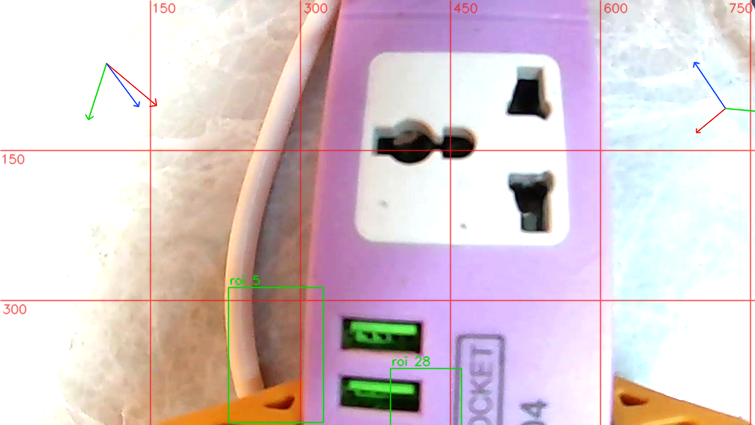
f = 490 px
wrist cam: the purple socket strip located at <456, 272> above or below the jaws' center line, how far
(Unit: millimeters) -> About 34 millimetres up.
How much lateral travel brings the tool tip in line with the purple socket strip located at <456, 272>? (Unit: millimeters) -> It's 7 millimetres right.
